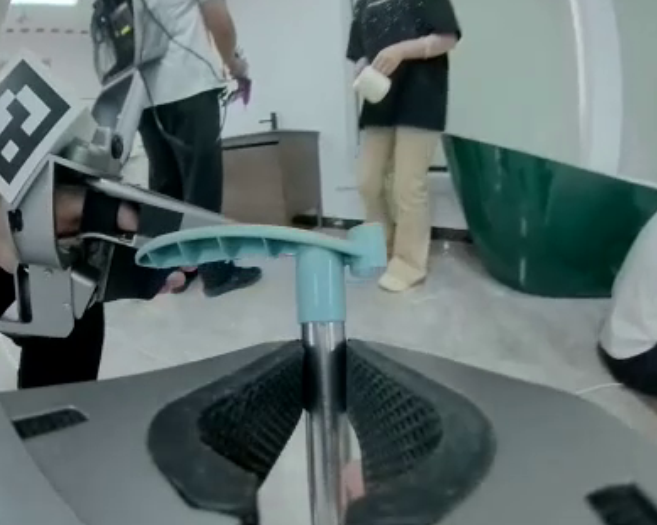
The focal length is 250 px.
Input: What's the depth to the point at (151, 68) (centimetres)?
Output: 61.5 cm
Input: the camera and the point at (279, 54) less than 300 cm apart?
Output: yes
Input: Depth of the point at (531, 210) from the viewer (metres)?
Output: 0.808 m
